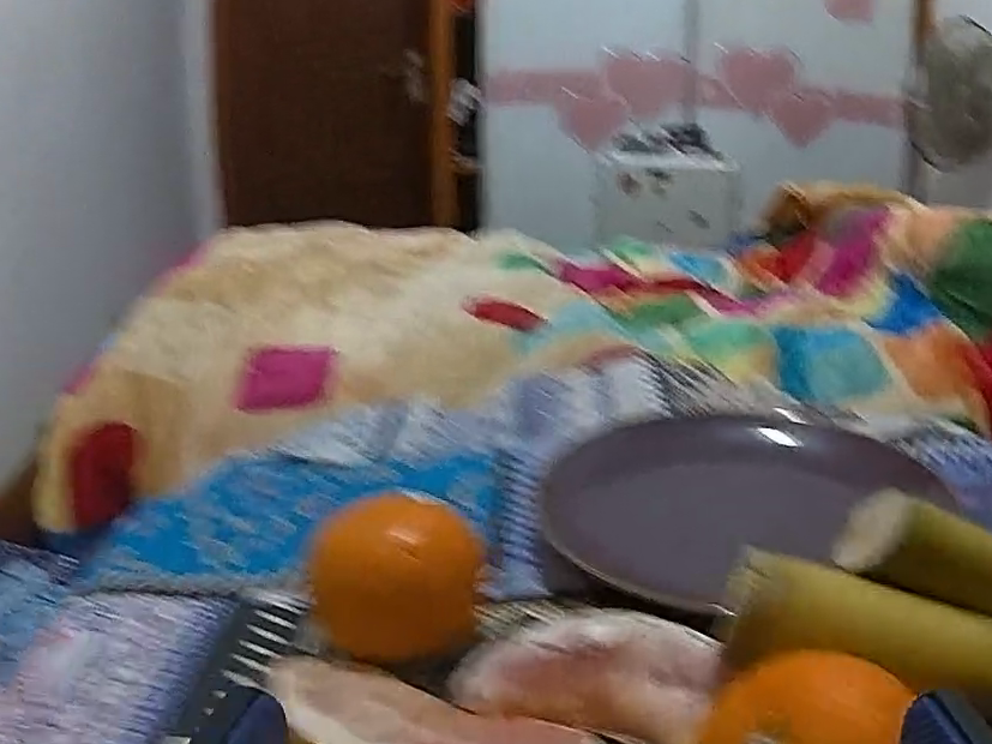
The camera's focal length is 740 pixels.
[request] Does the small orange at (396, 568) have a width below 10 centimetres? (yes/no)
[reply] yes
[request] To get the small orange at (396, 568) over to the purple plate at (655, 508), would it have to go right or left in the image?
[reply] right
